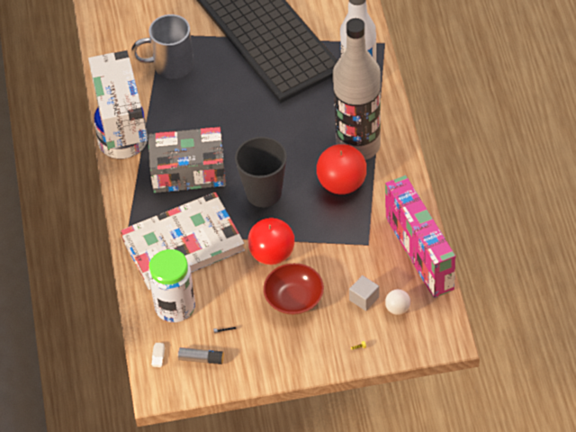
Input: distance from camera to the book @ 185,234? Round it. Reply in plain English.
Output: 10 ft or so.
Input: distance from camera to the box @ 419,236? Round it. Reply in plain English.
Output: 10 ft or so.
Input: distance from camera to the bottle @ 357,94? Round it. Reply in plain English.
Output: 10 ft or so.
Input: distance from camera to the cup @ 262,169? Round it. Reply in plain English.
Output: 11 ft or so.
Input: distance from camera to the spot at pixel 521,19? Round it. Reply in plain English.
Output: 15 ft or so.
